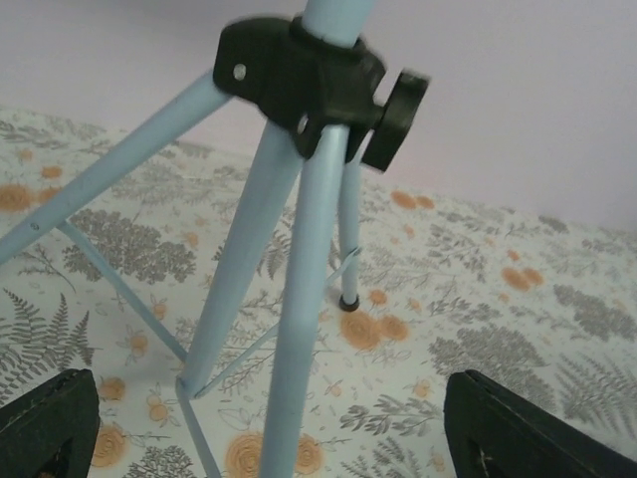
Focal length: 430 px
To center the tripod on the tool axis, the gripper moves 0.8 centimetres to the right and 6.3 centimetres up.
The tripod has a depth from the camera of 13.3 centimetres.
